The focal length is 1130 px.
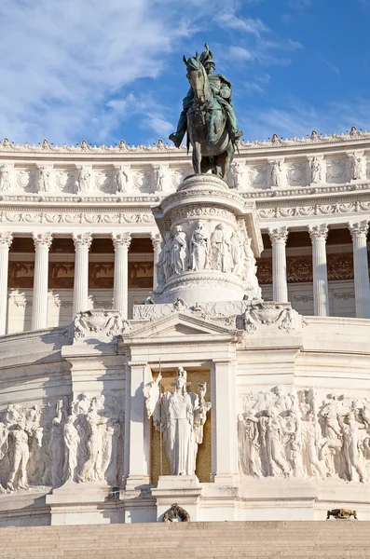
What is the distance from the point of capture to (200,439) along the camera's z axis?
2906 centimetres

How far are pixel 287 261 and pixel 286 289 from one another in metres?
5.30

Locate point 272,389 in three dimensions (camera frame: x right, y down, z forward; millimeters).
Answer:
(2320, 2925, 29891)

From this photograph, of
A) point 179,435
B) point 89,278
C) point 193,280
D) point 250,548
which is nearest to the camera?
point 250,548

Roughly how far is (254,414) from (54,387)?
19.1 feet

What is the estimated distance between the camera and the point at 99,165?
226 ft

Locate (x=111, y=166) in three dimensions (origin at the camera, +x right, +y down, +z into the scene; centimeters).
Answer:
(-449, -690, 6875)

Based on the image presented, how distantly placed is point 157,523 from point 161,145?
153 ft

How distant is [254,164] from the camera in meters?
68.4

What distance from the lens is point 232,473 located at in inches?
1126

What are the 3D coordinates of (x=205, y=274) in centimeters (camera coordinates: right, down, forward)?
(64, -16, 3541)

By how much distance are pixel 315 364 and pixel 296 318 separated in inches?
55.1

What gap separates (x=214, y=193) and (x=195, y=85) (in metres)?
3.98

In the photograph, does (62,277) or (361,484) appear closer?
(361,484)

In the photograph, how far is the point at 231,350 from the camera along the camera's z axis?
2991 centimetres

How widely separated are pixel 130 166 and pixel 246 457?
1639 inches

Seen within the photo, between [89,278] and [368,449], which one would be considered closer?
[368,449]

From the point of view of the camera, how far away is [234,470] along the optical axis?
28.7 metres

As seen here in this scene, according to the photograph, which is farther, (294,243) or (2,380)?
(294,243)

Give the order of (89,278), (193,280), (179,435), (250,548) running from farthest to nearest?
(89,278) > (193,280) > (179,435) > (250,548)

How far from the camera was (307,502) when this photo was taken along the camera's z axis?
2822 cm

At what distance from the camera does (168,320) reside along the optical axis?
30234 millimetres

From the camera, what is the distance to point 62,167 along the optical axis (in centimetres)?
6881
